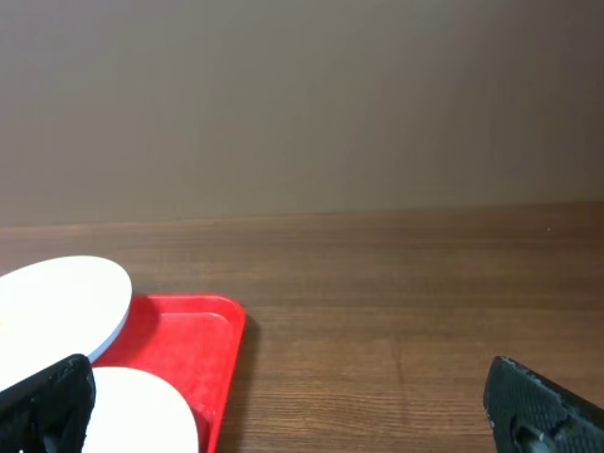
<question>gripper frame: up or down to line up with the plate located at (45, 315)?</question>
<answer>down</answer>
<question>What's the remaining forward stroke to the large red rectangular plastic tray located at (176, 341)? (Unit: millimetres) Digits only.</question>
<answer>225</answer>
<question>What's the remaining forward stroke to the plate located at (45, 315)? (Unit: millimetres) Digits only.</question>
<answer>265</answer>
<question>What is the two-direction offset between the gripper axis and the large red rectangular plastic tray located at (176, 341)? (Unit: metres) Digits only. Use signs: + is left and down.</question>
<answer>(0.106, 0.183)</answer>
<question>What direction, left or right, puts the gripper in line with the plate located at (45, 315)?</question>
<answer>left</answer>
